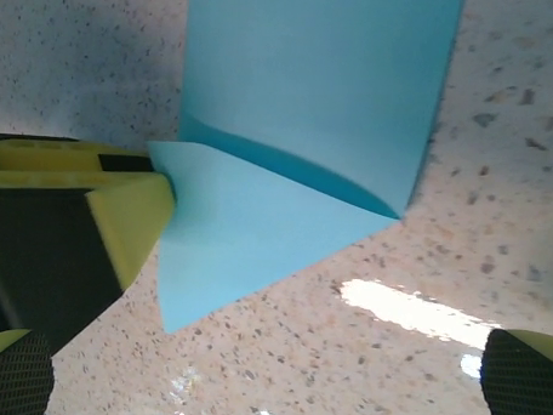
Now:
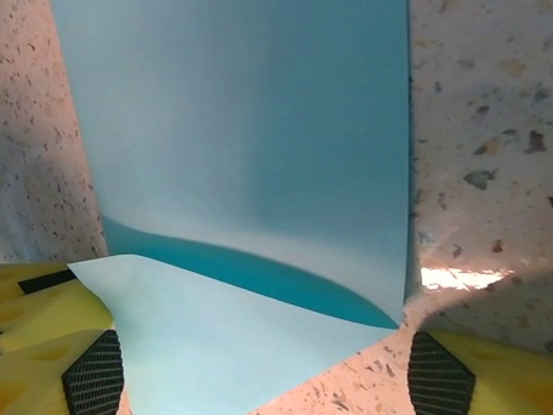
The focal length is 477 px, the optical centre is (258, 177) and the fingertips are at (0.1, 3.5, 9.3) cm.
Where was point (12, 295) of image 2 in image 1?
[94, 165]
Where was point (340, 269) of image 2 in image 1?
[364, 176]
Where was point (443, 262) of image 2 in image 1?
[443, 179]
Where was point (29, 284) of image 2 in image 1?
[108, 160]
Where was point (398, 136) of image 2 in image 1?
[433, 81]
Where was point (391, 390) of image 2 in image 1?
[379, 279]
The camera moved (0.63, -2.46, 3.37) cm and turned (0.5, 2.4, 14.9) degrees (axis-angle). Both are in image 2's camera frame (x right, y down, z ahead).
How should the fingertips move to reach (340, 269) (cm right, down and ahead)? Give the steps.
In image 1: (364, 176)
Lens distortion: small
Without the rotation = (364, 176) rotated by (-0.5, -2.4, -14.9) degrees = (340, 156)
Disparity in y = 156 - 269 = -113 px
Pixels from centre = 156 - 177 = -21 px
Depth = (focal length * move down - pixels from centre * move ahead) / disparity = (477 * (-2.46) - (-21) * 3.37) / (-113) = (-1173.42 - (-70.77)) / (-113) = -1102.65 / (-113) = 9.8 cm
Right of the camera = (x - centre x) * depth / focal length = (340 - 258) * 9.8 / 477 = 1.7 cm
Down from the camera = (y - centre y) * depth / focal length = (269 - 177) * 9.8 / 477 = 1.9 cm
From the fingertips = (right, down, depth) - fingertips = (1.7, 1.9, 9.8) - (0.1, 3.5, 9.3) = (1.6, -1.6, 0.5) cm
If I closed now, would that point be between the fingertips? maybe
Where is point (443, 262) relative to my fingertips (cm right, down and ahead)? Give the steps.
In image 1: (443, 179)
Lens distortion: small
Without the rotation = (443, 179) rotated by (-0.5, -2.4, -14.9) degrees = (415, 139)
Disparity in y = 139 - 262 = -123 px
Pixels from centre = 139 - 177 = -38 px
Depth = (focal length * move down - pixels from centre * move ahead) / disparity = (477 * (-2.46) - (-38) * 3.37) / (-123) = (-1173.42 - (-128.06)) / (-123) = -1045.36 / (-123) = 8.5 cm
Right of the camera = (x - centre x) * depth / focal length = (443 - 258) * 8.5 / 477 = 3.3 cm
Down from the camera = (y - centre y) * depth / focal length = (262 - 177) * 8.5 / 477 = 1.5 cm
From the fingertips = (right, down, depth) - fingertips = (3.3, 1.5, 8.5) - (0.1, 3.5, 9.3) = (3.2, -2.0, -0.8) cm
If I closed now, would that point be between the fingertips? no
